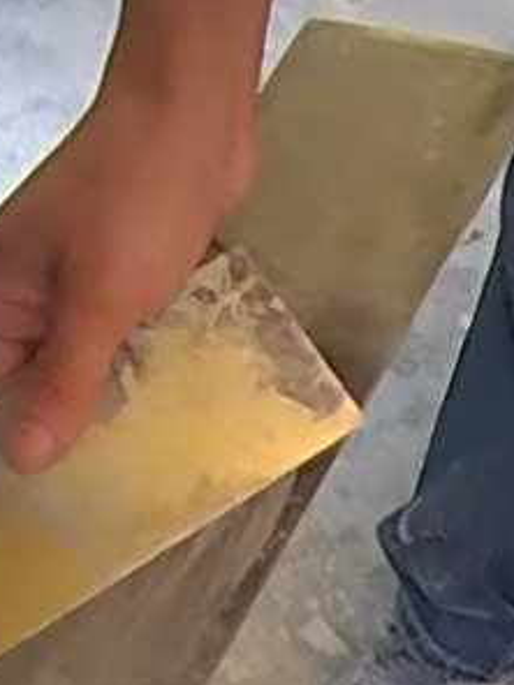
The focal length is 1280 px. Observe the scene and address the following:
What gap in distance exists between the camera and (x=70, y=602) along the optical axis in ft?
1.279

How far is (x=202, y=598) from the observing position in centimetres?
38.2

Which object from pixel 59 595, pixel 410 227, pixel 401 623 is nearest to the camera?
pixel 59 595

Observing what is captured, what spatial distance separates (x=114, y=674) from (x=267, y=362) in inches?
4.37

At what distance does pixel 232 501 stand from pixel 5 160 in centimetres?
116.9

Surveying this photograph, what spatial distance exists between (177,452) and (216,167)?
0.088 metres

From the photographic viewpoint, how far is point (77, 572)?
1.286 ft

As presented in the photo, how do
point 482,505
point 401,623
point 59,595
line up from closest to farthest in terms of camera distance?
1. point 59,595
2. point 482,505
3. point 401,623

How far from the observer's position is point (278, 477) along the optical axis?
401 millimetres

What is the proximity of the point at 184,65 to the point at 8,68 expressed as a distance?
1.344 m

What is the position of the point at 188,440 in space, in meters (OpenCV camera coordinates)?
(-0.022, 0.031, 0.407)

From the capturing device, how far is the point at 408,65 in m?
0.487

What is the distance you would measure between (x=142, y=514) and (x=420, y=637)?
476mm

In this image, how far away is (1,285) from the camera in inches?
15.82

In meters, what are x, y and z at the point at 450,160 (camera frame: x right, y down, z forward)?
(0.065, -0.061, 0.458)

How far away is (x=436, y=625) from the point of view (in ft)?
2.713

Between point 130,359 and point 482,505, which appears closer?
point 130,359

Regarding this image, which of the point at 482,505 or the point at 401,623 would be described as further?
the point at 401,623

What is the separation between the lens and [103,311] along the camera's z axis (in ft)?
1.264

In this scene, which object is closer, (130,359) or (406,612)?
(130,359)

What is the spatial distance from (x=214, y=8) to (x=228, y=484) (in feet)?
0.472

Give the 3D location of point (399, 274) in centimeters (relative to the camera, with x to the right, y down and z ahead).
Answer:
(4.7, -2.2, 43.7)

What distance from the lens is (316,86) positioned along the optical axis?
1.626 ft
